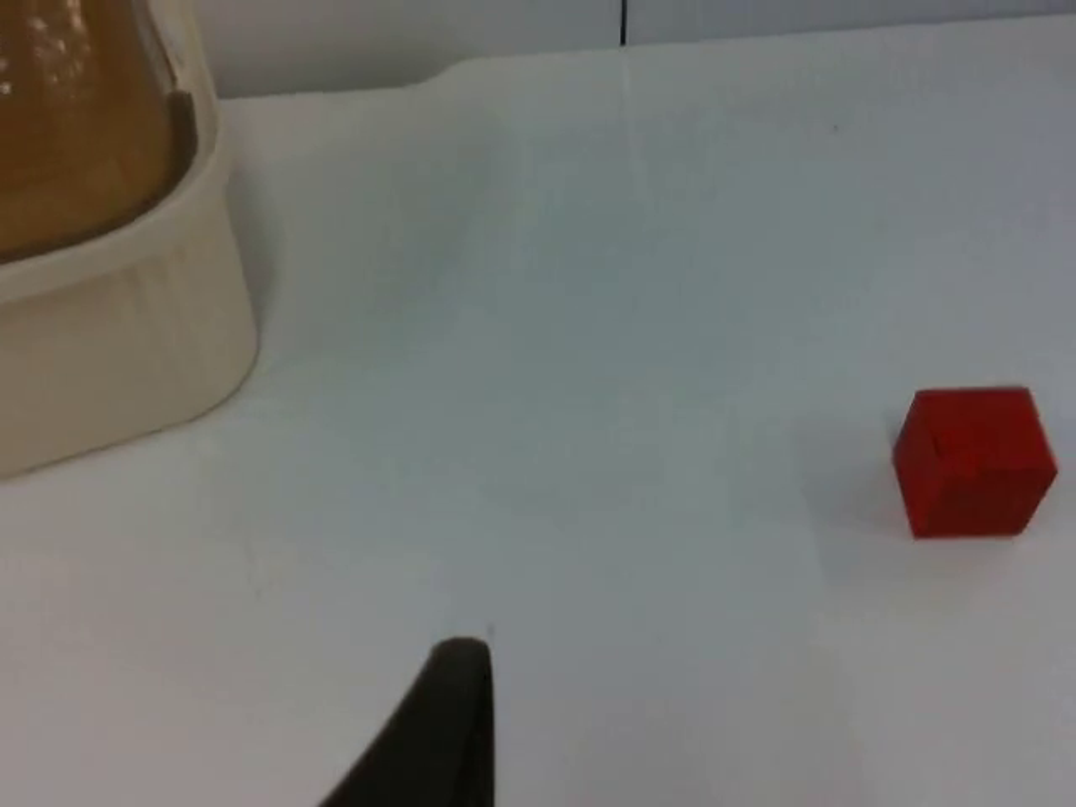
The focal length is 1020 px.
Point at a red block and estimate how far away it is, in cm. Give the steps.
Position in the image: (974, 463)
Edges: (895, 465), (1055, 460)
Apparent size = sqrt((1055 - 895)^2 + (465 - 460)^2) = 160 px
Physical size: about 7.0 cm
Depth = focal length * physical size / apparent size = 1020 * 7.0 / 160 = 44.6 cm
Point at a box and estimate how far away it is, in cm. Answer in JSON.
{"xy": [101, 321], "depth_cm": 46.0}
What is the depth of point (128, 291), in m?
0.453
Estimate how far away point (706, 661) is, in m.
0.445
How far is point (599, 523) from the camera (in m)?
0.491
